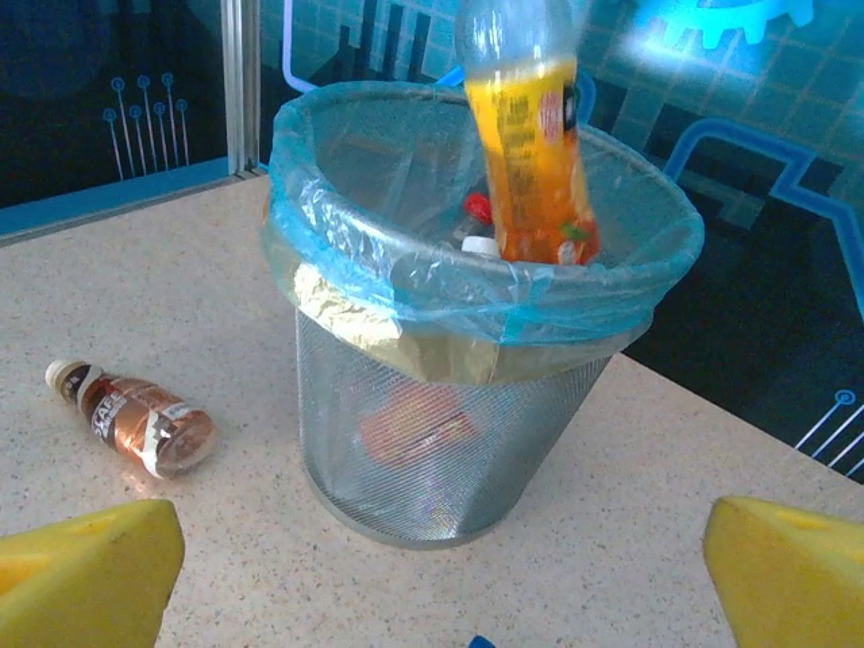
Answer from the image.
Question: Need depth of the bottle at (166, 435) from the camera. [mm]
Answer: The bottle at (166, 435) sits about 389 mm away.

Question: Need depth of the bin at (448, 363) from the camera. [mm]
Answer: The bin at (448, 363) sits about 259 mm away.

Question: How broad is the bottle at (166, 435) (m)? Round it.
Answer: 0.05 m, roughly.

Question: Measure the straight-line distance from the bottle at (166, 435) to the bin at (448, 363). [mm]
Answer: It comes to 250 mm.

